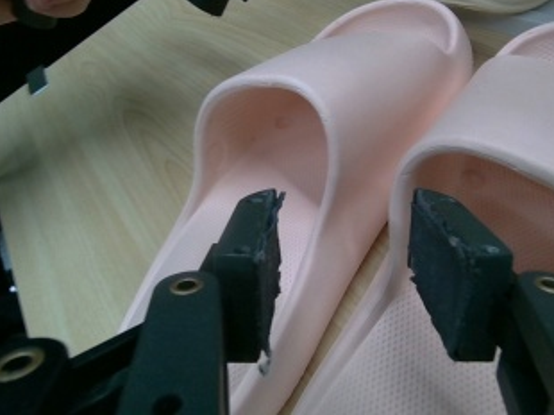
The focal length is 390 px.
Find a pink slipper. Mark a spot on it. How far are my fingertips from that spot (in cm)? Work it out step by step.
Where the fingertips would meet: pixel (344, 222), depth ≈ 11.2 cm
Pink slipper: pixel (281, 115), depth ≈ 21.6 cm
Forward = object depth - fingertip depth = 21.6 - 11.2 = 10.4 cm
Right of the fingertips ≈ -2.7 cm
Down from the fingertips ≈ -5.3 cm
Total distance = sqrt(forward^2 + right^2 + down^2) = sqrt(10.4^2 + (-2.7)^2 + (-5.3)^2) = 12.0 cm
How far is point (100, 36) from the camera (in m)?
0.417
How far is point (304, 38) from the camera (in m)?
0.298
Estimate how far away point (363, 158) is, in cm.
16.0
